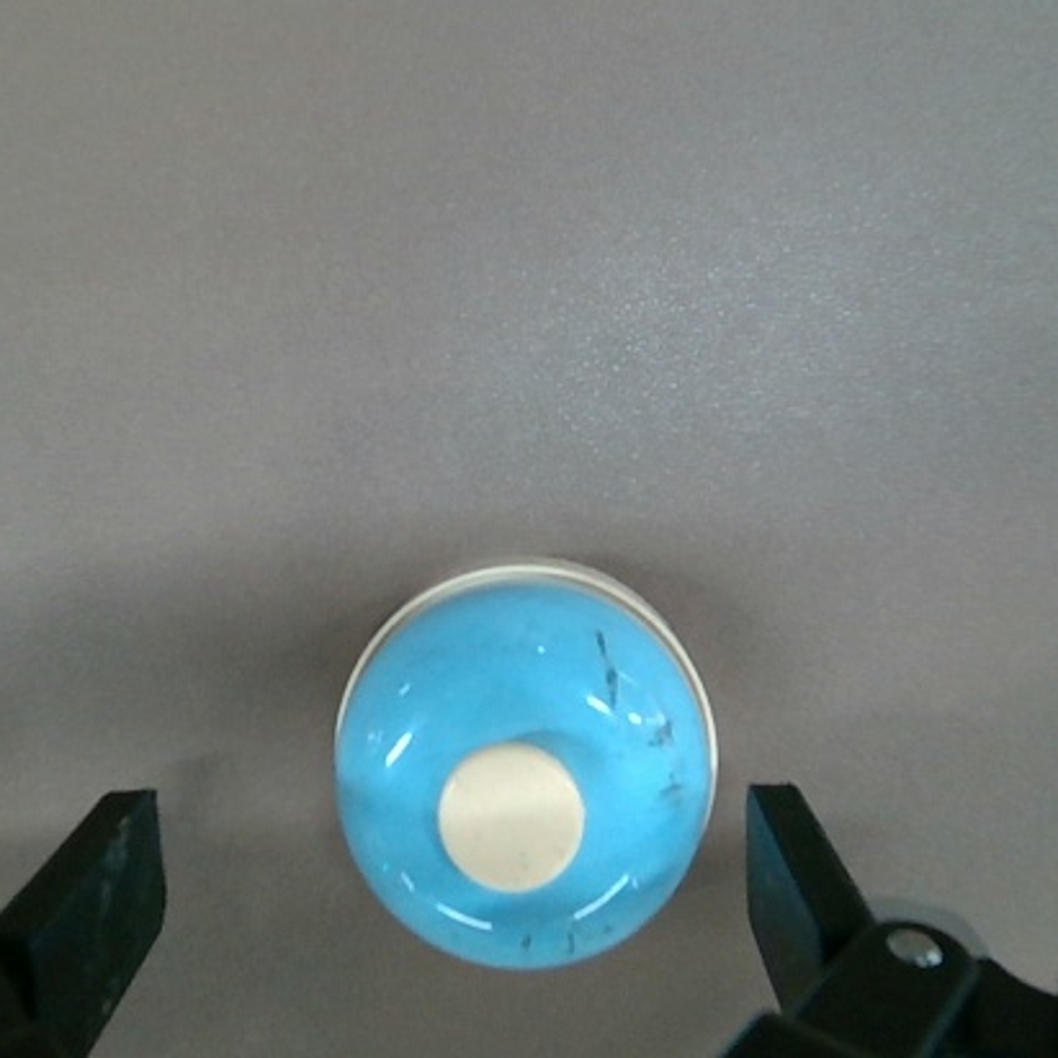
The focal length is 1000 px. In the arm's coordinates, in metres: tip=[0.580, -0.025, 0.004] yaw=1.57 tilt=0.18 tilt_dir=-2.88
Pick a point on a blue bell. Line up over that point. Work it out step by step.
Blue bell: at (526, 796)
Spot straight below the gripper: (451, 806)
Gap right in the picture ≈ 0.013 m
Gap up in the picture ≈ 0.008 m
Picture right, in the arm's axes = (cos(yaw), sin(yaw)) = (cos(1.57), sin(1.57)) = (0.001, 1.000)
Picture up, in the arm's axes = (-sin(yaw), cos(yaw)) = (-1.000, 0.001)
Move = gap right * picture right + gap up * picture up = 0.013 * (0.001, 1.000) + 0.008 * (-1.000, 0.001) = (-0.008, 0.013) m
Goal = tip + move = (0.580, -0.025) + (-0.008, 0.013) = (0.572, -0.012) m
Distance to move = sqrt((-0.008)^2 + 0.013^2) = 0.015 m
Lined up to begin with (within 0.02 m)? 0.015 < 0.02, so yes
